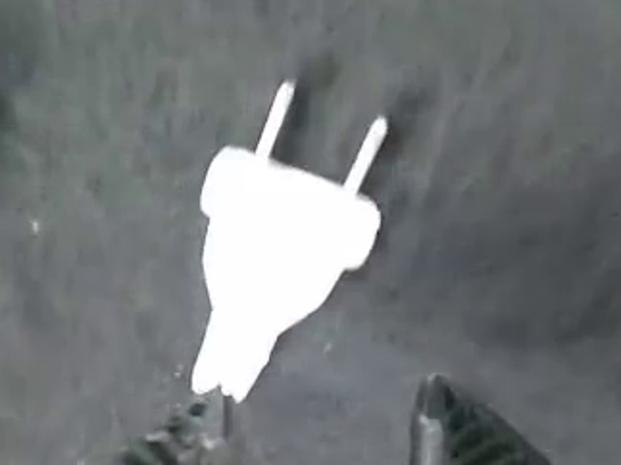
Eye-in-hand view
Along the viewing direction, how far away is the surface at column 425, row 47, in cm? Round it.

Its depth is about 12 centimeters.

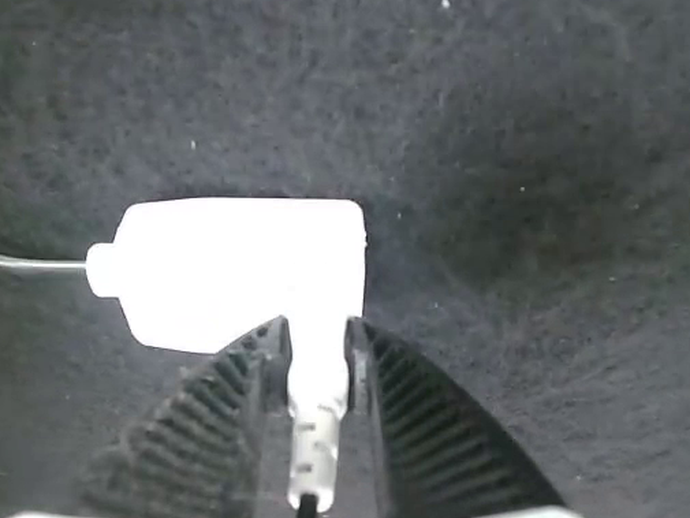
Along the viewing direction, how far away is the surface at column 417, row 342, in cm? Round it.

Its depth is about 15 centimeters.

